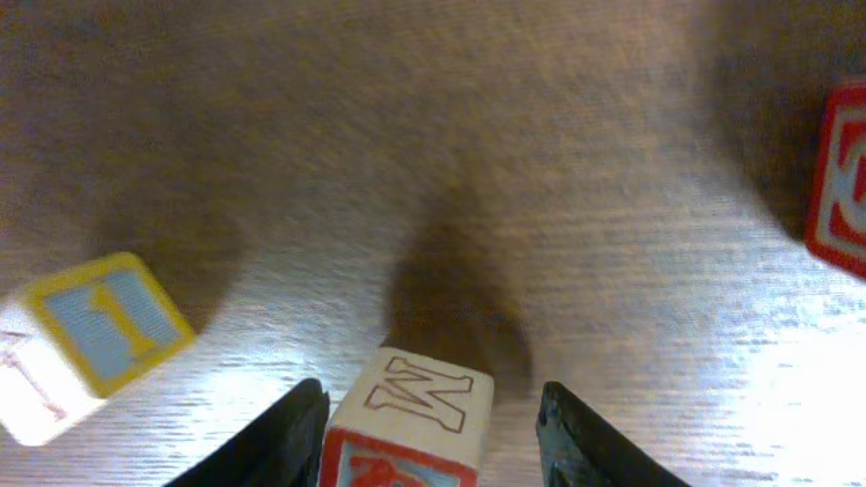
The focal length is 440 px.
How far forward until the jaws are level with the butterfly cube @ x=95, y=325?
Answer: 1.2 cm
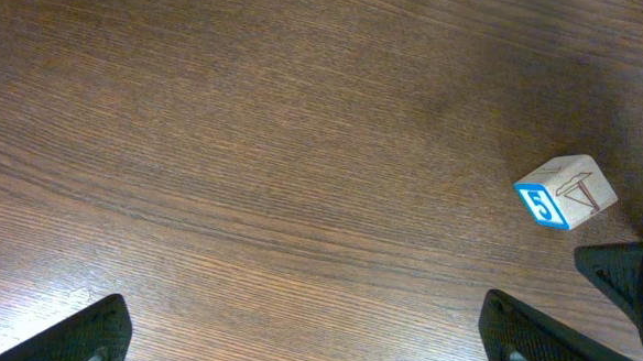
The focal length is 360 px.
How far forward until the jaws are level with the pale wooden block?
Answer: 10.1 cm
